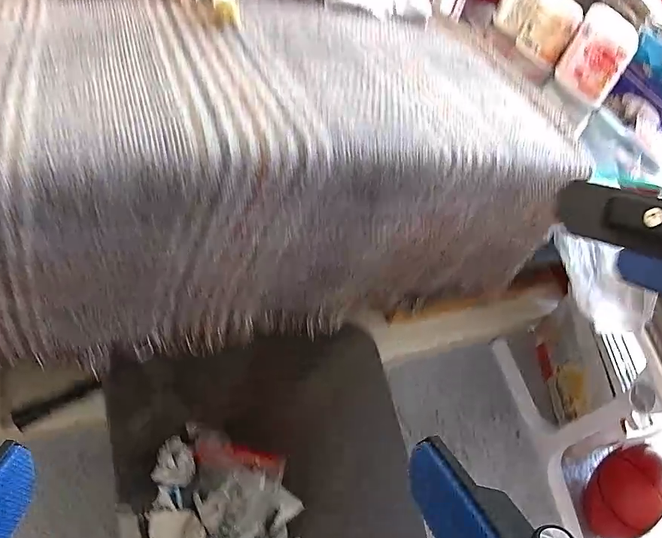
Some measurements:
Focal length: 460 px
Report the depth value at the spot at column 28, row 247.
(A) 0.102 m
(B) 0.157 m
(B) 0.157 m
In terms of distance from the camera, does the striped grey cloth at column 44, row 145 exceed the spot at column 155, row 481?
(A) No
(B) Yes
(A) No
Is the dark bin at column 344, row 401 in front of the spot at column 414, row 112, as seen from the camera?
(A) Yes
(B) No
(B) No
With the spot at column 30, row 34 as zero, what's the depth of the spot at column 259, row 13?
(A) 0.165 m
(B) 0.079 m
(B) 0.079 m
Is the spot at column 326, row 324 more in the foreground than the spot at column 347, row 235?
(A) Yes
(B) No
(B) No
Can you estimate how far the dark bin at column 344, row 401 is from the striped grey cloth at column 44, row 145?
(A) 0.247 m
(B) 0.527 m
(A) 0.247 m
